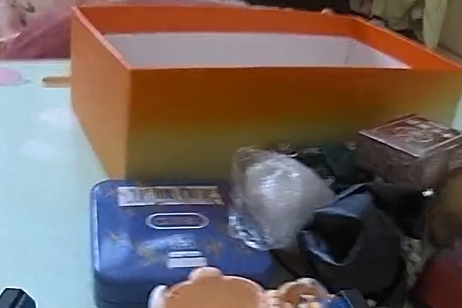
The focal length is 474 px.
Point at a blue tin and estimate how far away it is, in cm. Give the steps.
Location: (164, 242)
Endpoints: (90, 250), (255, 250)
Apparent span = 255 − 90 = 165 px
Actual span ≈ 6.1 cm
Depth = focal length × actual span / apparent span = 474 × 6.1 / 165 = 17.5 cm
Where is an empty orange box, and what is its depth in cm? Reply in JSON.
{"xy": [258, 105], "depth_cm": 21.0}
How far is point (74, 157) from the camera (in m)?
0.26
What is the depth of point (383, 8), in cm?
120.7
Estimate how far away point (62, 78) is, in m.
0.35
